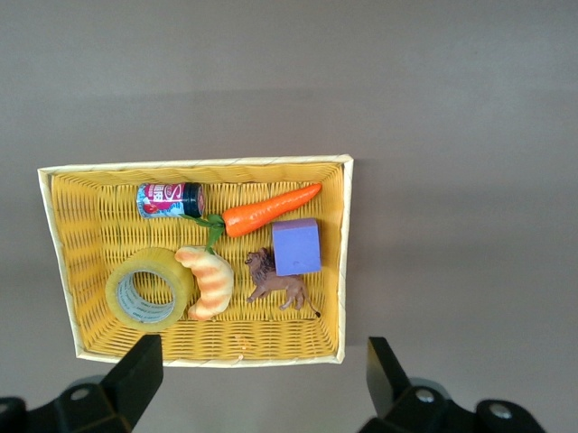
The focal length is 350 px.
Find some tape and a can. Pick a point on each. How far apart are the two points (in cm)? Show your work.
Tape: pixel (143, 268), depth ~ 47.4 cm
Can: pixel (159, 200), depth ~ 45.4 cm
Gap across the image ~ 9.6 cm
Depth gap = 47.4 - 45.4 = 2.0 cm
Total distance = sqrt(gap across the image**2 + depth gap**2) = sqrt(9.6**2 + 2.0**2) = 9.8 cm
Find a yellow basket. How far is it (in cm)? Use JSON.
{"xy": [99, 229], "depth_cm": 51.4}
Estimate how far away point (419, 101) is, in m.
0.474
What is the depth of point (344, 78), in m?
0.467
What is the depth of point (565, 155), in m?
0.490
